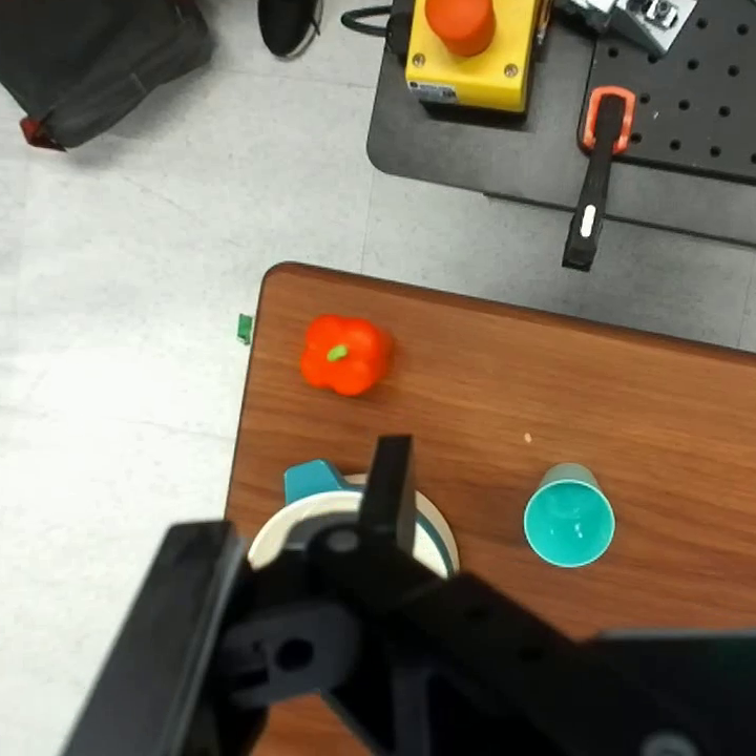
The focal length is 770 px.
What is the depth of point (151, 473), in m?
1.343
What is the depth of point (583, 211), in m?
0.485
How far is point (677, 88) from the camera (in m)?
0.496
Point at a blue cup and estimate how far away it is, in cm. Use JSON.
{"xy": [569, 516], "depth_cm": 43.4}
